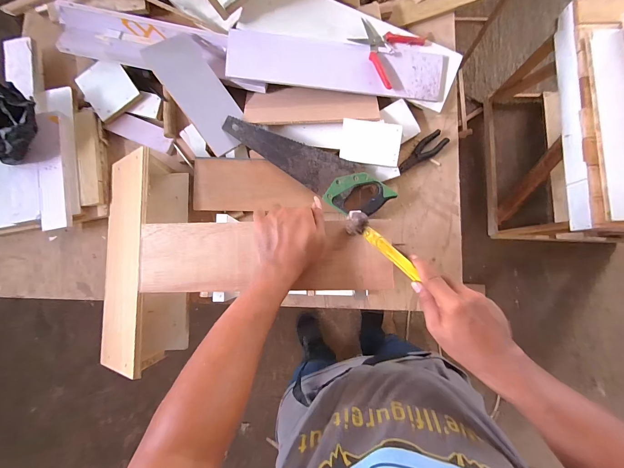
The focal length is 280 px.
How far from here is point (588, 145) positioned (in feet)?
2.901

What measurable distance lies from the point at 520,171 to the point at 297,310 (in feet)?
4.577

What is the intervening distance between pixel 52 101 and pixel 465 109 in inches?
67.26

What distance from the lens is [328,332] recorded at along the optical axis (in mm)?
1454

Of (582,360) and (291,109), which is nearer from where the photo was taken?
(291,109)

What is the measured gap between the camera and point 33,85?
757mm

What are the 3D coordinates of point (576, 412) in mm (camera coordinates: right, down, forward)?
(271, 183, 292)

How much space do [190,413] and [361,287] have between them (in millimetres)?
272

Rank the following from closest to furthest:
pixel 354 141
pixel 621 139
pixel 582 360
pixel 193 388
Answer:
pixel 193 388
pixel 354 141
pixel 621 139
pixel 582 360

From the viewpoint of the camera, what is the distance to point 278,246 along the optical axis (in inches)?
16.27

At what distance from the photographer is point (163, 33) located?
2.362 ft

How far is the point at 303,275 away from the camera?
17.44 inches

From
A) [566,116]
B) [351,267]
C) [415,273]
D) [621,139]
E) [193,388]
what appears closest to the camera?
[193,388]

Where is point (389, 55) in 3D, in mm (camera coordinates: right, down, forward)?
(190, -440, 701)

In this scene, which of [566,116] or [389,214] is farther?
[566,116]

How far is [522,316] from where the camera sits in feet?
4.512

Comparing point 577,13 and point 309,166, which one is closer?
point 309,166

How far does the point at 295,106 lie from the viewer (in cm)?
75.5

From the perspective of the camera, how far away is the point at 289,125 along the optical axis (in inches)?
28.75

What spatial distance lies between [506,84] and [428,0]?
3.223 feet

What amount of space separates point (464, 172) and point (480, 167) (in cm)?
9.9

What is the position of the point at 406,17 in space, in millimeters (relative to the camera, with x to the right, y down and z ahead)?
(254, -583, 765)

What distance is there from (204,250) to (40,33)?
0.898 meters
